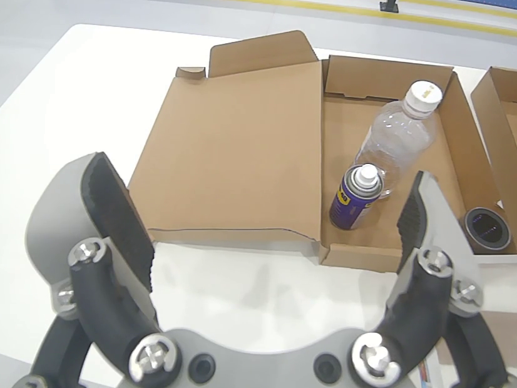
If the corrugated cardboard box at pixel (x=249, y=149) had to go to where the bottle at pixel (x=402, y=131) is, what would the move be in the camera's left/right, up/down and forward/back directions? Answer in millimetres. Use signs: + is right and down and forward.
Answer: [166, -18, -108]
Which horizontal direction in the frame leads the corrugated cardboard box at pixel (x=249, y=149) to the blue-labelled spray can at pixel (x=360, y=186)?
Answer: right
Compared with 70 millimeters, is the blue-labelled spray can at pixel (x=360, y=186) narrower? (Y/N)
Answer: Y.
